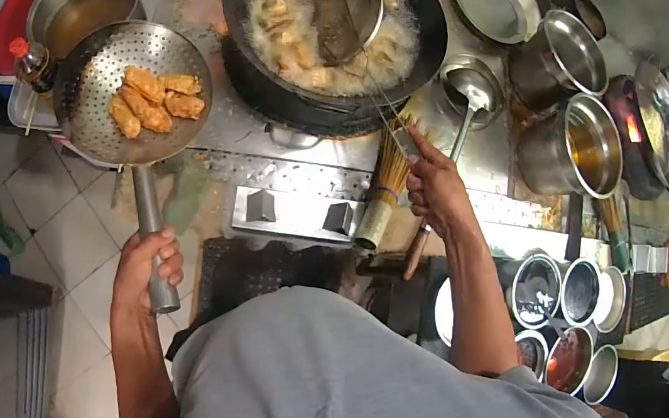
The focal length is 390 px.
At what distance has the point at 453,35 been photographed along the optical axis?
90.9 centimetres

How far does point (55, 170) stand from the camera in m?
1.228

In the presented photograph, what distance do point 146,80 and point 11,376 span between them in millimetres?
1022

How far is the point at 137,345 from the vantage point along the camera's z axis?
0.407 m

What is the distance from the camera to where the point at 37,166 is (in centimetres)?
120.5

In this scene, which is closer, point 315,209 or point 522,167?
point 315,209

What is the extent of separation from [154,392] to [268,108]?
1.910 feet

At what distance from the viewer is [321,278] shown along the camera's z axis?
4.775 ft

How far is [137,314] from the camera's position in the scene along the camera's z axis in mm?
416

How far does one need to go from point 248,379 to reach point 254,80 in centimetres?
61.9

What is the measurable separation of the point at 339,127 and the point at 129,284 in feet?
1.706

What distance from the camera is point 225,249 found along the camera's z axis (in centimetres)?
137.8

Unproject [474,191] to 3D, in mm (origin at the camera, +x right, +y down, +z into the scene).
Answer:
(336, -40, 877)

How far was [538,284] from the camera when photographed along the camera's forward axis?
745 millimetres

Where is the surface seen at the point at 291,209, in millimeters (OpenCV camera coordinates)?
(-82, 2, 736)

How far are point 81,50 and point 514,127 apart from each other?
3.164 feet

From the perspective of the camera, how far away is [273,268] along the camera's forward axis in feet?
4.603

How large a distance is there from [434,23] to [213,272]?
111.1 centimetres

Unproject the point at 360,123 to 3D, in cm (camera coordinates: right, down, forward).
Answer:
(5.8, -17.5, 79.0)
